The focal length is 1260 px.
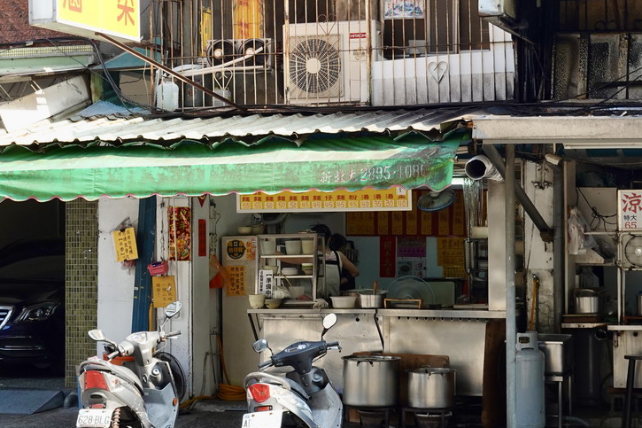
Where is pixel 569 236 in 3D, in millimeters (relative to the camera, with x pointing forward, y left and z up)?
(13321, -2591, -229)

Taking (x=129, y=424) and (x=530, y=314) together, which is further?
(x=530, y=314)

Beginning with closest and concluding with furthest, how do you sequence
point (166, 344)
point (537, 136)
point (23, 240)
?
point (537, 136)
point (166, 344)
point (23, 240)

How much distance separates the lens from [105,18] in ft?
39.1

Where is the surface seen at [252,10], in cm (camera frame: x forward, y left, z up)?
(1373, 75, 223)

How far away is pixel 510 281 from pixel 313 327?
2.99 m

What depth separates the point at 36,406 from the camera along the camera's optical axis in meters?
13.6

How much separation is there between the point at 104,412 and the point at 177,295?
3.70m

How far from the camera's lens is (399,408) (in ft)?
40.8

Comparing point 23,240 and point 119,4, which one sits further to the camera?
point 23,240

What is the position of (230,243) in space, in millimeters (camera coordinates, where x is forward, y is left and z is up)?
(14079, 1010, -327)

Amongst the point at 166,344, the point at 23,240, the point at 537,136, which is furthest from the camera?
the point at 23,240

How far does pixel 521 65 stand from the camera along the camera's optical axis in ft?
41.8

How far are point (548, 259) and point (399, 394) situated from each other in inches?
84.7

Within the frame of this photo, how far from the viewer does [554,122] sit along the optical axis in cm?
999

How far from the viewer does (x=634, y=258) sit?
1317 centimetres

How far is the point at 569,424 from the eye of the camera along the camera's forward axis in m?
12.6

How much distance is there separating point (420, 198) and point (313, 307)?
172 cm

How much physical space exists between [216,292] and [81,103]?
2585 mm

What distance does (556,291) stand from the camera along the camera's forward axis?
13.2 m

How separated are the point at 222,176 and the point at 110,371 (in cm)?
202

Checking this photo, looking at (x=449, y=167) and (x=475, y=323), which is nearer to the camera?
(x=449, y=167)

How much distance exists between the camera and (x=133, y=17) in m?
12.4
